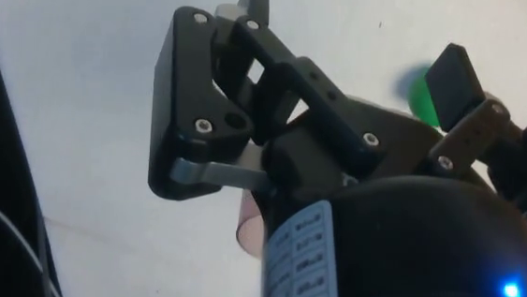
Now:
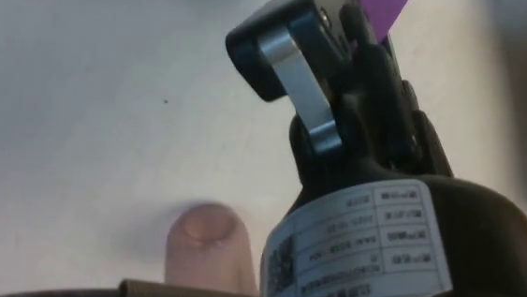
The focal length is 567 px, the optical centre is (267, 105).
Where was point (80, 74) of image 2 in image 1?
[141, 8]
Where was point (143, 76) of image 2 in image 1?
[192, 5]
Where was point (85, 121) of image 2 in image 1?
[155, 49]
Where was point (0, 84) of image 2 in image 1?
[83, 23]
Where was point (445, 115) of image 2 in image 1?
[493, 16]
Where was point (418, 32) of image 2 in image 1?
out of view
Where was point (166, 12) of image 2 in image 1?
out of view
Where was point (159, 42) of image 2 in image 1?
out of view
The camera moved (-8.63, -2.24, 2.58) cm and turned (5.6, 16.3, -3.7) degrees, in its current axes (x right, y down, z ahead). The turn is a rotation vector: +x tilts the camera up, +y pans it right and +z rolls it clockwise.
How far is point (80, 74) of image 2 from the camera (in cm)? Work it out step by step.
Match in image 1: (141, 8)
Lens distortion: small
Corrected for the turn = (141, 8) rotated by (-5.6, -16.3, 3.7) degrees = (-36, 43)
Shift in x = -36 − 80 = -116 px
Pixels from centre = -36 − 267 = -303 px
Depth = (focal length × move right − pixels from centre × move ahead) ÷ shift = (567 × (-8.63) − (-303) × 2.58) ÷ (-116) = (-4893.21 − (-781.74)) ÷ (-116) = -4111.47 ÷ (-116) = 35.4 cm
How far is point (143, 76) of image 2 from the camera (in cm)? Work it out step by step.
Match in image 1: (192, 5)
Lens distortion: small
Corrected for the turn = (192, 5) rotated by (-5.6, -16.3, 3.7) degrees = (24, 46)
Shift in x = 24 − 143 = -119 px
Pixels from centre = 24 − 267 = -243 px
Depth = (focal length × move right − pixels from centre × move ahead) ÷ shift = (567 × (-8.63) − (-243) × 2.58) ÷ (-119) = (-4893.21 − (-626.94)) ÷ (-119) = -4266.27 ÷ (-119) = 35.9 cm
